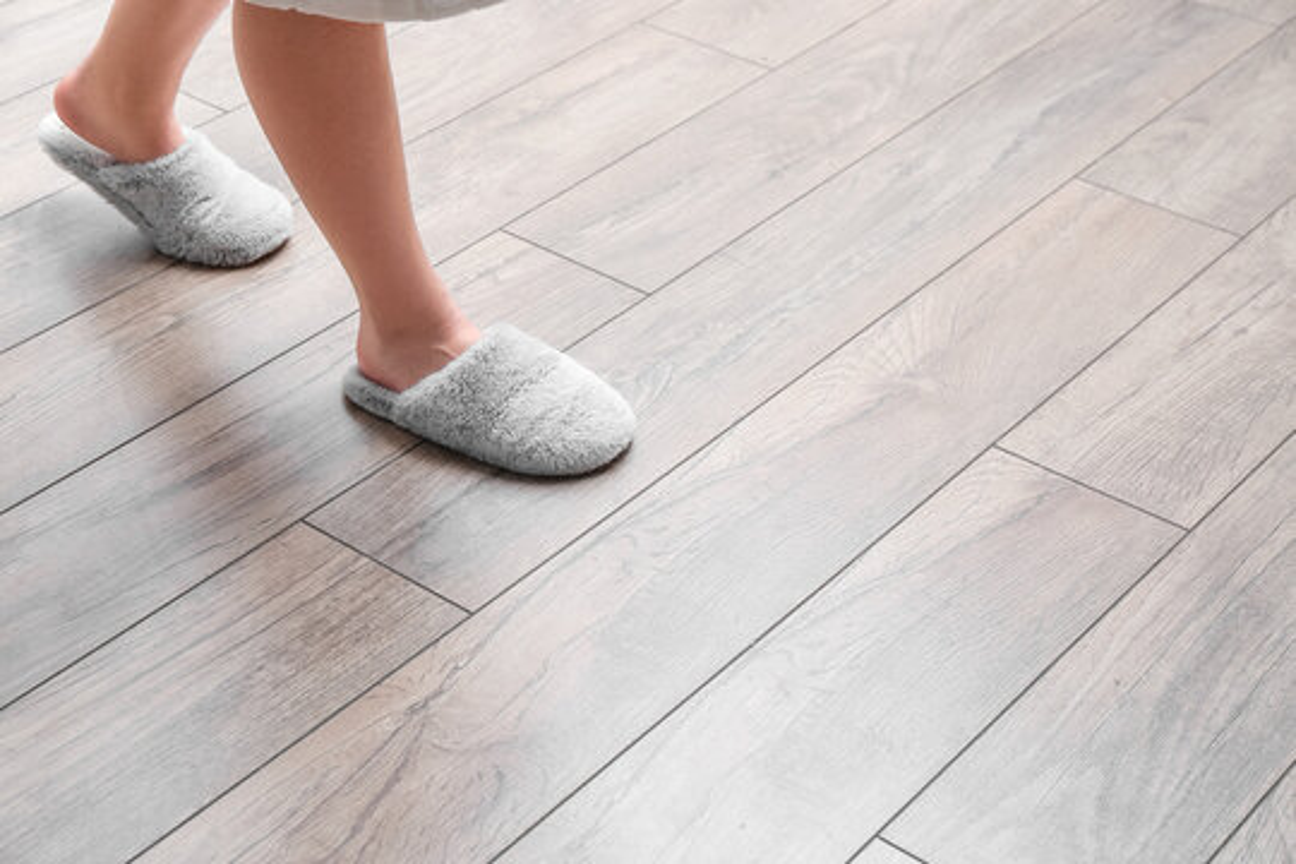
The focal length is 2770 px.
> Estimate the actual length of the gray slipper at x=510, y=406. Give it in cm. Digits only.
25
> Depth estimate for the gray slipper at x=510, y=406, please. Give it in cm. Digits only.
231
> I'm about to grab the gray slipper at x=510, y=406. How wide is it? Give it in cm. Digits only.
12
